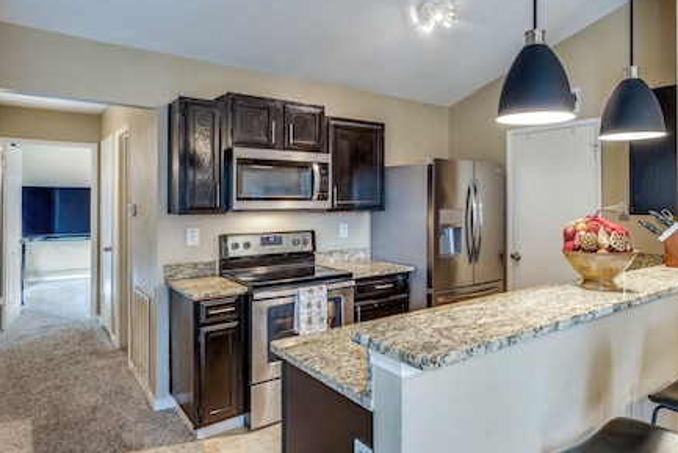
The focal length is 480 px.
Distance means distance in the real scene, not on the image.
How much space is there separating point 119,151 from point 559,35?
4063 millimetres

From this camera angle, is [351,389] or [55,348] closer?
[351,389]

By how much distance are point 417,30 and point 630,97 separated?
5.59 ft

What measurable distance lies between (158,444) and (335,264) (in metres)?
1.76

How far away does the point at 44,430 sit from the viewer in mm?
3365

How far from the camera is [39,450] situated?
311 cm

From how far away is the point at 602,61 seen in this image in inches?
136

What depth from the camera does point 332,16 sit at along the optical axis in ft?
10.2

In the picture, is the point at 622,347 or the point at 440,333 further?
the point at 622,347

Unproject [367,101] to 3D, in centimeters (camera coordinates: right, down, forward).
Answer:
(27, -113, 425)

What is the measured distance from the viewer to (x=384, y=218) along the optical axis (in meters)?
4.16

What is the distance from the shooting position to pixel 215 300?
3050 millimetres

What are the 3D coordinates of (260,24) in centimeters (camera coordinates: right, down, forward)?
(-50, -132, 314)

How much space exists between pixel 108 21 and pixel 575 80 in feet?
10.9

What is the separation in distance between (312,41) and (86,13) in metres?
1.34

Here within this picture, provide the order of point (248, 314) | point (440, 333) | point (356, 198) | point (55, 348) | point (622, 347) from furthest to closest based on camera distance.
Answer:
1. point (55, 348)
2. point (356, 198)
3. point (248, 314)
4. point (622, 347)
5. point (440, 333)

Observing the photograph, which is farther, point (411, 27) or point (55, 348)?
point (55, 348)

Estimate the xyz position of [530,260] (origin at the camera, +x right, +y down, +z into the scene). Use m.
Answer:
(1.64, 0.29, 3.96)

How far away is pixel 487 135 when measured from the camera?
435 centimetres

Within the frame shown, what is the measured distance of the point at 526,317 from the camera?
1.44m

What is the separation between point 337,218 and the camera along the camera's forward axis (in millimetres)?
4160

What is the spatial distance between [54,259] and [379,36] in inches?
314

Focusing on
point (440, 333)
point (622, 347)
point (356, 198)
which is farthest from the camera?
point (356, 198)
